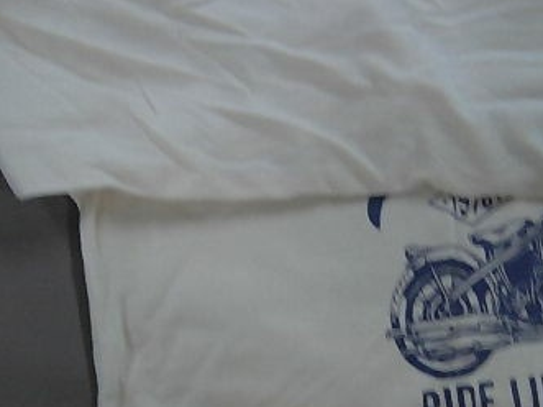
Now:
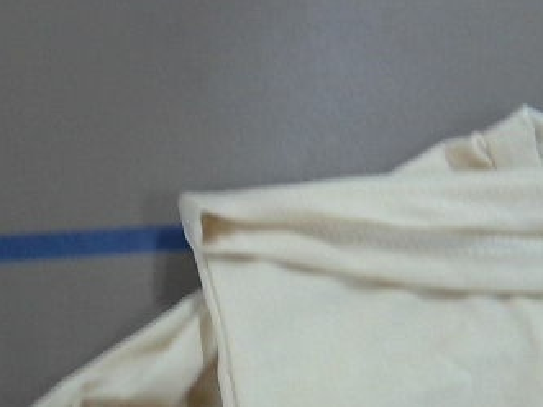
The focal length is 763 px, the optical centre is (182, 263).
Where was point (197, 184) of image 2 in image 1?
out of view
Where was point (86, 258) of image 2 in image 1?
out of view
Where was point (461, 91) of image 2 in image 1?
out of view
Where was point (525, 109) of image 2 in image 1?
out of view
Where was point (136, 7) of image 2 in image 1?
out of view
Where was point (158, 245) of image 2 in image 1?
out of view
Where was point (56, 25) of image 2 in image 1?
out of view
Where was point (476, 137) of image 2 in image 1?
out of view
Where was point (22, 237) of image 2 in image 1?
out of view
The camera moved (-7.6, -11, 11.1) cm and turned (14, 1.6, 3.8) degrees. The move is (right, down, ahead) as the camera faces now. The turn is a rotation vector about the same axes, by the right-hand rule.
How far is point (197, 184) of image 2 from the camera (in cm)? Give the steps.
In image 1: out of view, so can't triangulate
Estimated depth ≈ 27.0 cm
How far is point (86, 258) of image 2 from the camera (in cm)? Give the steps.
In image 1: out of view, so can't triangulate
Estimated depth ≈ 25.3 cm
